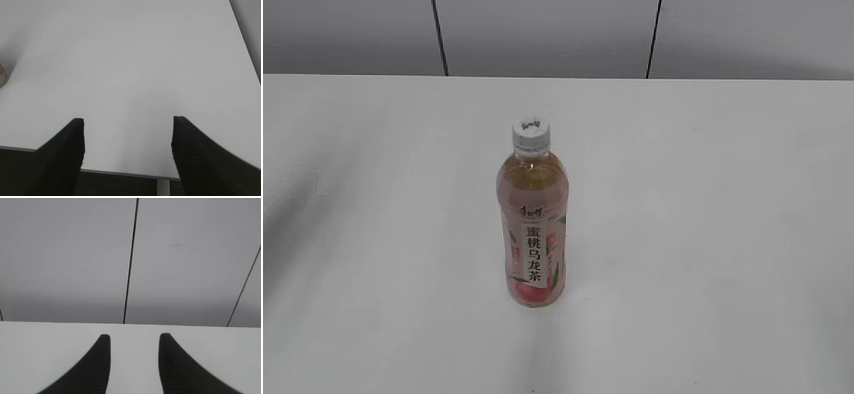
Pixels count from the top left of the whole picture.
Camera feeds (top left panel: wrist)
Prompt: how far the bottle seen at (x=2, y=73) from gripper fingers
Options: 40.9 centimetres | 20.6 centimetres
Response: 40.9 centimetres

